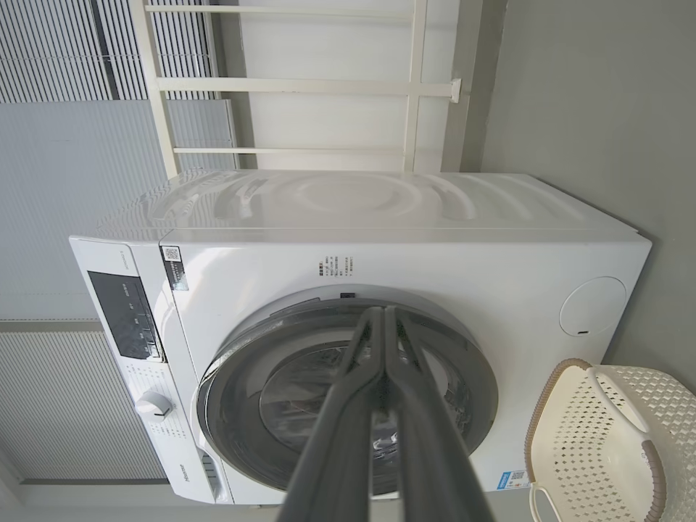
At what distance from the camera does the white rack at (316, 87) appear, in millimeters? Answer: The white rack at (316, 87) appears at a camera distance of 1061 mm.
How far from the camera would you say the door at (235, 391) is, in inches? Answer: Seen from the camera, the door at (235, 391) lies at a depth of 19.3 in.
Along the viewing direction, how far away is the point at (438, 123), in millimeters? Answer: From the viewpoint of this photo, the point at (438, 123) is 1174 mm away.
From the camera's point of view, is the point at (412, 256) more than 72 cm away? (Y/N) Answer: N.
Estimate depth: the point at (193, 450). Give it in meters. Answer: The distance from the camera to the point at (193, 450) is 0.587 m.
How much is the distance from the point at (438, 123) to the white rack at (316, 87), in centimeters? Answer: Straight-line distance, the point at (438, 123) to the white rack at (316, 87): 41.7 cm.
